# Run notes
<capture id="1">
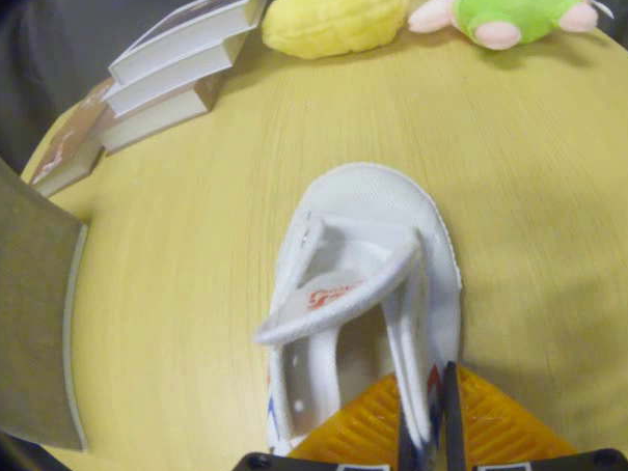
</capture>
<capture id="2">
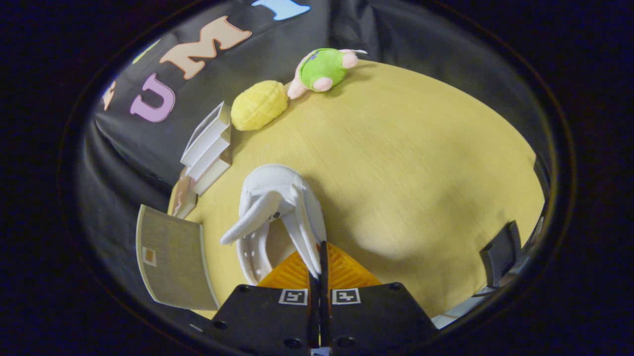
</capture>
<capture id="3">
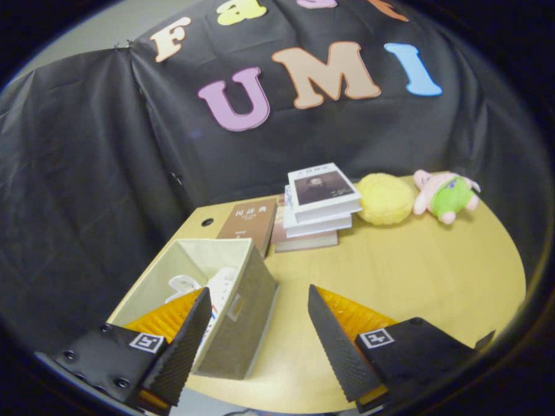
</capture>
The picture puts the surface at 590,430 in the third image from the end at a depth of 11 centimetres.
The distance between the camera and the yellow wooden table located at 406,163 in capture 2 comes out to 18 centimetres.
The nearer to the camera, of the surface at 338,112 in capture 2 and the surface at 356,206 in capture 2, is the surface at 356,206 in capture 2.
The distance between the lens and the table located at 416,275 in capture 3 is 32 centimetres.
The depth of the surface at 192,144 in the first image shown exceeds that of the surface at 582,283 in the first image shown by 18 centimetres.
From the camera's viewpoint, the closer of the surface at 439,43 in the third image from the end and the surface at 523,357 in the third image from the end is the surface at 523,357 in the third image from the end.
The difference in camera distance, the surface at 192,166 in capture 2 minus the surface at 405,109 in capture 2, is 12 centimetres.
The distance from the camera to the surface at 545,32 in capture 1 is 24 centimetres.
